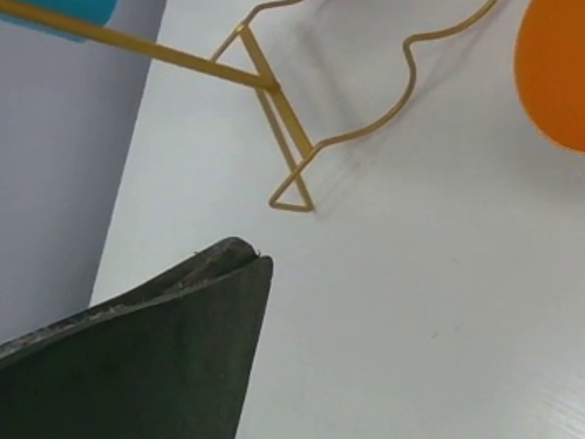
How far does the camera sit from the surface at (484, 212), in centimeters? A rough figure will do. About 46 cm.
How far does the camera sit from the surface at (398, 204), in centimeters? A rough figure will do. About 51 cm.
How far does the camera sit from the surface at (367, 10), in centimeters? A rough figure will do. About 56 cm.
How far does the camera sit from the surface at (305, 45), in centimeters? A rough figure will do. About 61 cm.
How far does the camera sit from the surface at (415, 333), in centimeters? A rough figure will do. About 49 cm.
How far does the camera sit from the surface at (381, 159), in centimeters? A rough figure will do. About 53 cm.
